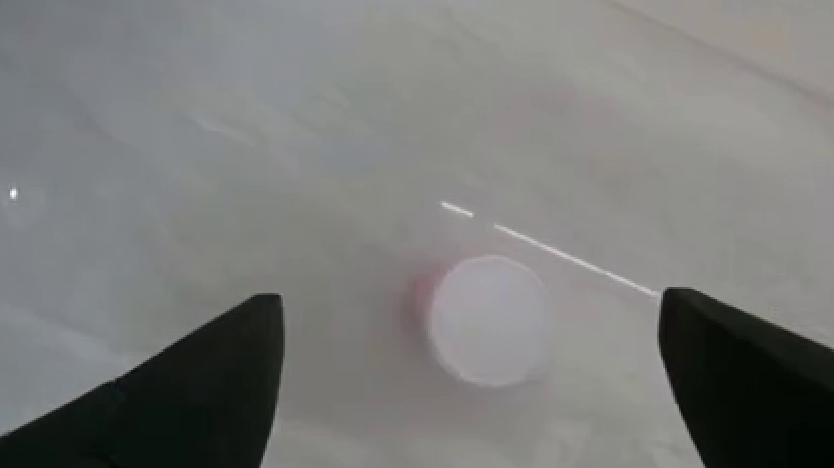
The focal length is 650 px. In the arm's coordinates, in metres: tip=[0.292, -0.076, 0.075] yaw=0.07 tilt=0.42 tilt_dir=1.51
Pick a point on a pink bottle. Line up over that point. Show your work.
Pink bottle: pixel (487, 318)
Spot straight below the gripper: (472, 315)
Gap right in the picture ≈ 0.003 m
Gap up in the picture ≈ 0.000 m
Picture right, in the arm's axes = (cos(yaw), sin(yaw)) = (cos(0.07), sin(0.07)) = (0.998, 0.070)
Picture up, in the arm's axes = (-sin(yaw), cos(yaw)) = (-0.070, 0.998)
Move = gap right × picture right + gap up × picture up = 0.003 × (0.998, 0.070) + 0.000 × (-0.070, 0.998) = (0.003, 0.000) m
Target = tip + move = (0.292, -0.076) + (0.003, 0.000) = (0.295, -0.076) m
Length of the move = √(0.003² + 0.000²) = 0.003 m
Already lined up (within 0.02 m)? 0.003 < 0.02, so yes
